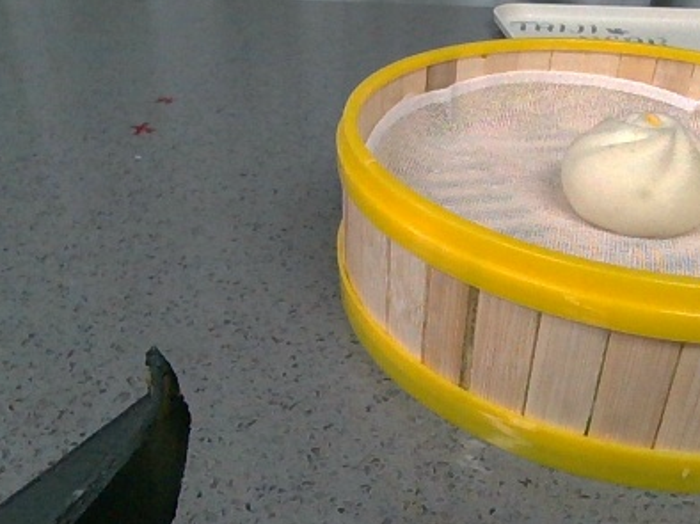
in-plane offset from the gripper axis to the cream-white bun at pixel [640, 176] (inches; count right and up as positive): [+2.8, -1.2]
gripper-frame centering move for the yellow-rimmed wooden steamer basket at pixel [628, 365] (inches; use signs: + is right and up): [+1.8, -1.7]
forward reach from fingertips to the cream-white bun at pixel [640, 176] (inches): 6.1
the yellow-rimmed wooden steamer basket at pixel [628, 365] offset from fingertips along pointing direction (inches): 2.5
